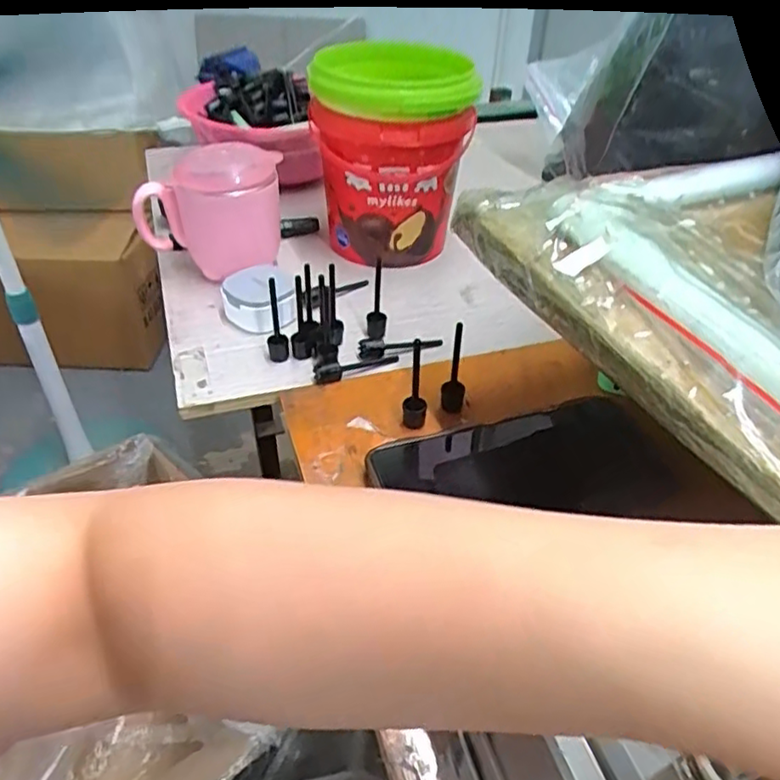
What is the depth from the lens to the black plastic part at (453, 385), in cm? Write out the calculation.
Edges: (457, 322), (457, 414)
Actual span across the line of sight ≈ 5.8 cm
Apparent span = 414 − 322 = 92 px
Focal length ≈ 640 px
Depth = focal length × actual span / apparent span = 640 × 5.8 / 92 = 40.3 cm
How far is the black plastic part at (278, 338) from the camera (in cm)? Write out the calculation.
Edges: (268, 278), (282, 362)
Actual span across the line of sight ≈ 5.7 cm
Apparent span = √((282 − 268)² + (362 − 278)²) = 85 px
Depth = focal length × actual span / apparent span = 640 × 5.7 / 85 = 42.9 cm
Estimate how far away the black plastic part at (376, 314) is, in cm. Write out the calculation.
Edges: (377, 259), (377, 340)
Actual span across the line of sight ≈ 5.9 cm
Apparent span = 340 − 259 = 81 px
Depth = focal length × actual span / apparent span = 640 × 5.9 / 81 = 46.6 cm
